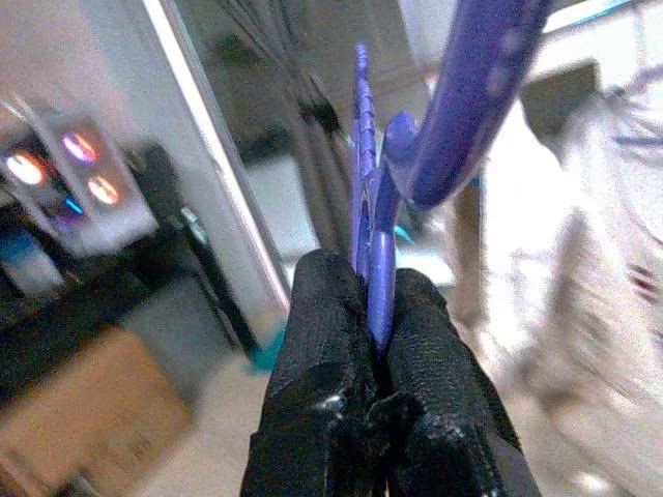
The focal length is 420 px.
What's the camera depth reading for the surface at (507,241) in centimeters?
39.5 centimetres

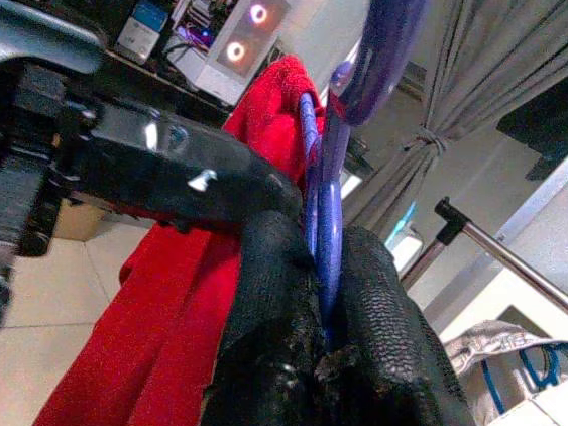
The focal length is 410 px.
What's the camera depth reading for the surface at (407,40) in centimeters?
5.5 centimetres

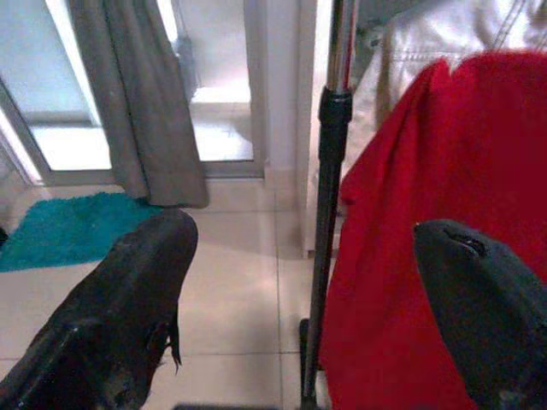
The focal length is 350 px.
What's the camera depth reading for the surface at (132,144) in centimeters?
105.4 centimetres

